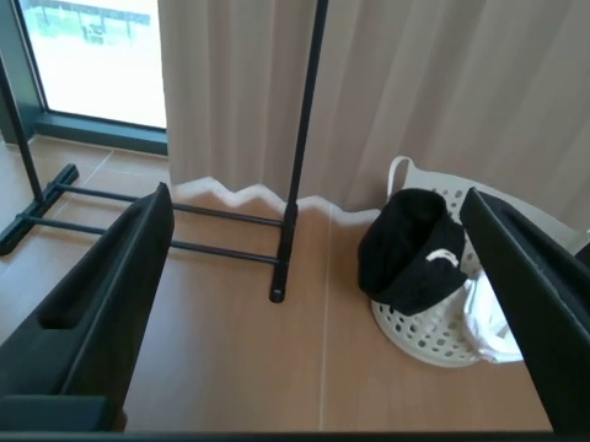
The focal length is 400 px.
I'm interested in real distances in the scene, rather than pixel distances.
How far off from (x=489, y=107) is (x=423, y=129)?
0.589 feet

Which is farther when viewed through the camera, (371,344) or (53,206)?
(53,206)

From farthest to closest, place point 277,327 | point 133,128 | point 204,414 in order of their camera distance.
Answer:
point 133,128
point 277,327
point 204,414

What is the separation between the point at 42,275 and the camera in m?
1.017

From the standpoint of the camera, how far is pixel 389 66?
104.7 cm

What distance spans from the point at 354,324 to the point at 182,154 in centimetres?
74.5

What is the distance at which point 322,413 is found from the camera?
84.9cm

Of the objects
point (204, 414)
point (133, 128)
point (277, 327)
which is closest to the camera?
point (204, 414)

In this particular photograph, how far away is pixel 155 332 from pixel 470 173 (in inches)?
39.23

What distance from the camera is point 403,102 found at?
1.121 m

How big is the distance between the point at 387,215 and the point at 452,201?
1.105 feet

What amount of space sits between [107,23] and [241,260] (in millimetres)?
923

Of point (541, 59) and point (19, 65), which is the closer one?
point (541, 59)

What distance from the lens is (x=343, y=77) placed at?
113.3 centimetres

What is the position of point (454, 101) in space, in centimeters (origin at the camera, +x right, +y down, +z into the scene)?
(42.6, -32.1, 107.3)

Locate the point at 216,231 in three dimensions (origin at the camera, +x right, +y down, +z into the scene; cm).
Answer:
(-24.2, 3.2, 123.6)

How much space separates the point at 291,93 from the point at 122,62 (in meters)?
0.674

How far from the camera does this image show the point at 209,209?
1.272 meters

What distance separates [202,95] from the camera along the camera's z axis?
3.876 feet

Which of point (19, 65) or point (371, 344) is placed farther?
point (19, 65)

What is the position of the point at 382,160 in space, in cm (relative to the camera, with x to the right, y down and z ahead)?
(27.0, -18.8, 123.8)

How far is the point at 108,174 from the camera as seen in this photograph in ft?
4.488

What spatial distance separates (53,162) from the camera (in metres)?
1.377
